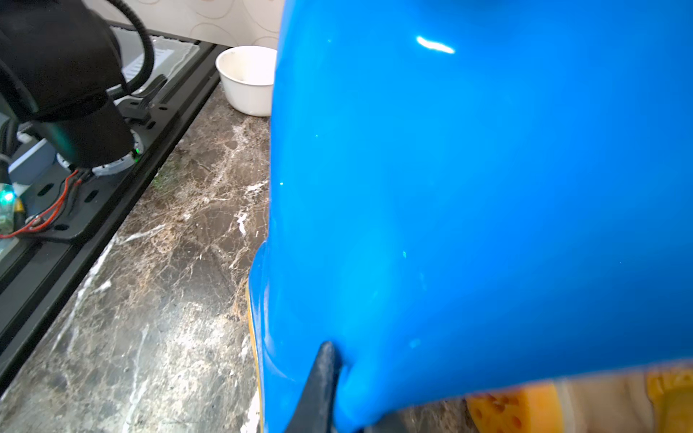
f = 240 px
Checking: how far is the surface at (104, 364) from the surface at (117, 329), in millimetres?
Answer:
Looks like 23 mm.
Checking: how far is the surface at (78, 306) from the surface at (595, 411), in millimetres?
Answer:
Looks like 411 mm.
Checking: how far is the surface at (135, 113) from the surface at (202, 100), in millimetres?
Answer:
Looks like 91 mm.
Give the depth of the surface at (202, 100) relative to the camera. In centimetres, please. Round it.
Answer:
Around 37 cm.
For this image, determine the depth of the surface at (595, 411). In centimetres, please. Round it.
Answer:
It's 18 cm away.
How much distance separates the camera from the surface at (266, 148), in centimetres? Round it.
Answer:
Roughly 33 cm.
